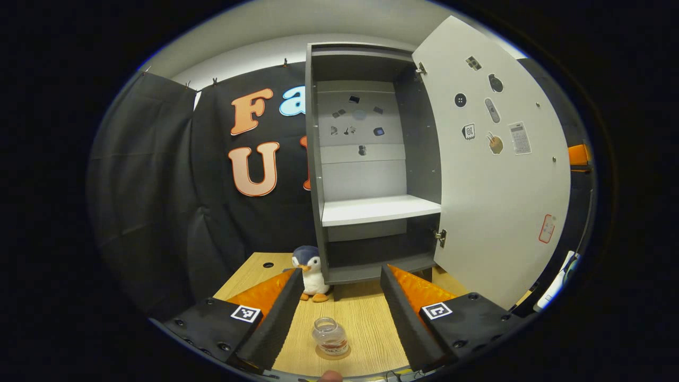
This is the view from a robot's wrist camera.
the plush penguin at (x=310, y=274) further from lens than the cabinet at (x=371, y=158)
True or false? False
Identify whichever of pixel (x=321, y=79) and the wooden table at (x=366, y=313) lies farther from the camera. Pixel (x=321, y=79)
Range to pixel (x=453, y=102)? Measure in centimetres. 27.3 cm
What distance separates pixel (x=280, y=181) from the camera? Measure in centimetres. 84.7 cm
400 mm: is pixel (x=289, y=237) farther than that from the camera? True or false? True
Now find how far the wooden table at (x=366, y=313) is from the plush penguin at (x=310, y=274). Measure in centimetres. 22.9 cm
